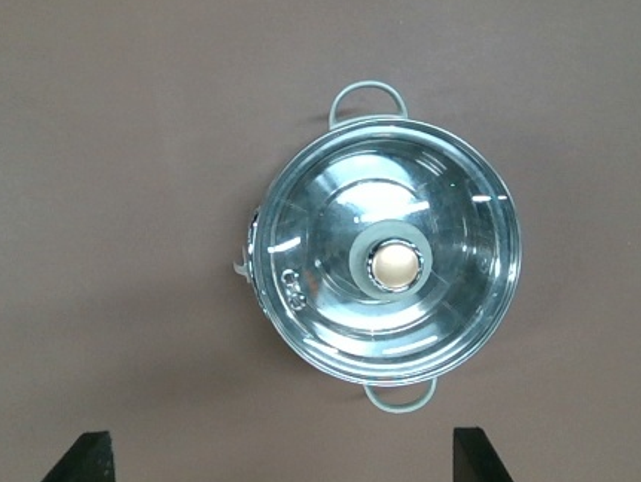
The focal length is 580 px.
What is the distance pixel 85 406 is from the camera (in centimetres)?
66.3

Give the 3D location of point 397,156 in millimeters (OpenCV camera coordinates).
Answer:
(76, -83, 569)

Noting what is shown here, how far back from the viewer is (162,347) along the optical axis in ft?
2.15

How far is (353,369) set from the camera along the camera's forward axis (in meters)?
0.54

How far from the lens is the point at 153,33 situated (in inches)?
24.27

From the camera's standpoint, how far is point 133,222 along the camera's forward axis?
2.100ft

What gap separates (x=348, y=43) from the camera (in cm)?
62.1

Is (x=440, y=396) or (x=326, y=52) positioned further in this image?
(x=440, y=396)

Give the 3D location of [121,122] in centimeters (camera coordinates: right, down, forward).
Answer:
(-21.8, -13.0, 62.7)

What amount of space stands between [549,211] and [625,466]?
31.9 cm

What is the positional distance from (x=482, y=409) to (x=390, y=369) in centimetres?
19.2

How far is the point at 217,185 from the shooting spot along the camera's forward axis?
2.089ft

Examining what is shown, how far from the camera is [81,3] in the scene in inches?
24.09

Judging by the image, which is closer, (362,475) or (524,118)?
(524,118)

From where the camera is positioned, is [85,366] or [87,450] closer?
[87,450]

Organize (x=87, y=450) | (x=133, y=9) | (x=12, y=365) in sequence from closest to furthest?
(x=87, y=450) < (x=133, y=9) < (x=12, y=365)

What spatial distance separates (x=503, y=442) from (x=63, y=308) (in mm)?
530

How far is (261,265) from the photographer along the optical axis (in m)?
0.54

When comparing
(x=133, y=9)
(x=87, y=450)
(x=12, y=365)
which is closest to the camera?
(x=87, y=450)

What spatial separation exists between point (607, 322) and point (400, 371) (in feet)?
0.93

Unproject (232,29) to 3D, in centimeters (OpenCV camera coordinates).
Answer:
(-9.5, -22.9, 61.7)

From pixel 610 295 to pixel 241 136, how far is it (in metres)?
0.46

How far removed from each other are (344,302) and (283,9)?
32.0cm
